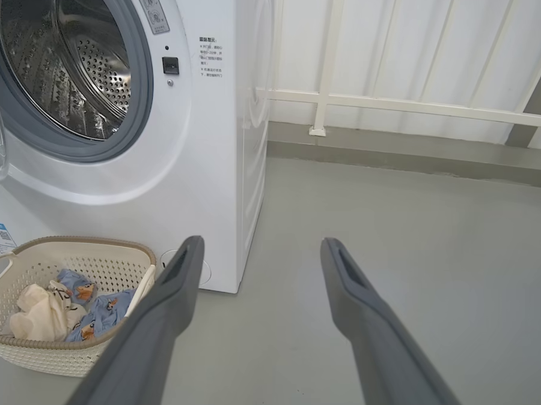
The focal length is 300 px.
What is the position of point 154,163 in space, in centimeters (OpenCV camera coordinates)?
(-18.5, -6.2, 46.6)

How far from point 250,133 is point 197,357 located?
40.2cm

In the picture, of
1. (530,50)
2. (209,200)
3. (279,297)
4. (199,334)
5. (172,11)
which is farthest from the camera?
(530,50)

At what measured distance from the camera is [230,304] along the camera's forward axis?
61.0cm

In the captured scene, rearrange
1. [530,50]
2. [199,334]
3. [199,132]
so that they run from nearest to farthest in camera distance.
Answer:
[199,132], [199,334], [530,50]

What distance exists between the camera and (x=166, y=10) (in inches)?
13.51

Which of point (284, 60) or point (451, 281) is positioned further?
point (284, 60)

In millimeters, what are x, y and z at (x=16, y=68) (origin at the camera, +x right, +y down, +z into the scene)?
(-441, -234, 476)

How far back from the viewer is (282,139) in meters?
1.190

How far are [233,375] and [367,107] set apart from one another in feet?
3.390

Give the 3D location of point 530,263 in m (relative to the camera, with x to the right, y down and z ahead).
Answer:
(0.654, 0.153, 0.779)

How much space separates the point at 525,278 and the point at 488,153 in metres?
0.652

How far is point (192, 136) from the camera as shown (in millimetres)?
417

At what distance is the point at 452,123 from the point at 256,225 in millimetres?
1011

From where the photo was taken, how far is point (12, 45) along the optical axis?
464 millimetres

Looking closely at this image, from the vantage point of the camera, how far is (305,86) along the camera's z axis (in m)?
1.182

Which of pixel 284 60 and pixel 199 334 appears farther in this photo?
pixel 284 60

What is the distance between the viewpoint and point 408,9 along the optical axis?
101.9 cm

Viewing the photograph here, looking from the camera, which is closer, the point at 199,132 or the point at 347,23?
the point at 199,132

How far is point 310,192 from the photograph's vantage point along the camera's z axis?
3.311ft

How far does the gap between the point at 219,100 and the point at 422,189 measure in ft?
2.998

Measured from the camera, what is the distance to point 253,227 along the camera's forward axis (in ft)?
2.504

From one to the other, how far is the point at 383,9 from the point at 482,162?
2.150 feet
